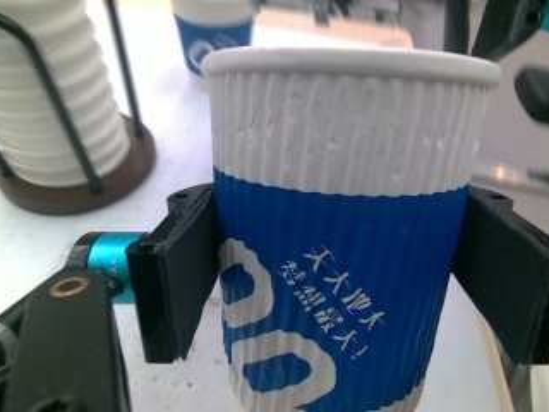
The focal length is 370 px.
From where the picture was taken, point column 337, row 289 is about 2.9 in away.
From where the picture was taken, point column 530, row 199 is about 44.8 in away.
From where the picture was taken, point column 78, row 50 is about 8.4 in away.
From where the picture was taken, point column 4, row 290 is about 8.7 in away.
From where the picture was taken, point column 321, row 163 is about 2.6 in away.
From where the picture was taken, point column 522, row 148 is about 51.7 in away.
